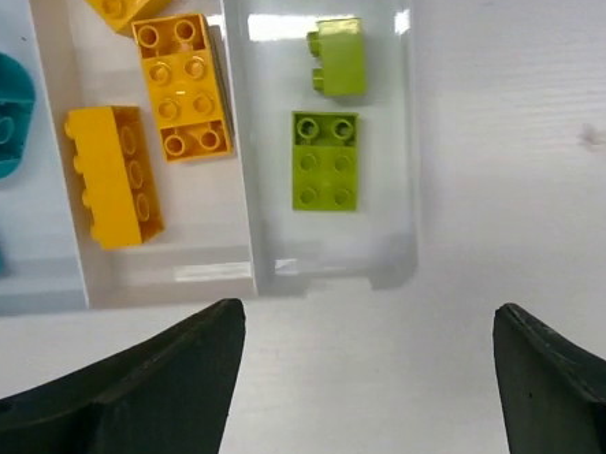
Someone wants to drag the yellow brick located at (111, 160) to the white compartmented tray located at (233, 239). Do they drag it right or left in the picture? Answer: right
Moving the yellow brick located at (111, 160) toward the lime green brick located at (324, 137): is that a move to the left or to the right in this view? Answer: right
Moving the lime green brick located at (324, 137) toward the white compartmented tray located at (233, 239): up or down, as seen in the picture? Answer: down
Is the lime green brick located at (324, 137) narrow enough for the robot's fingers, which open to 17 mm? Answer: no
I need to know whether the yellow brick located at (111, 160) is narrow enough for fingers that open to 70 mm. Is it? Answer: yes
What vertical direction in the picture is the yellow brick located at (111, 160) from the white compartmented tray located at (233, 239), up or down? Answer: up
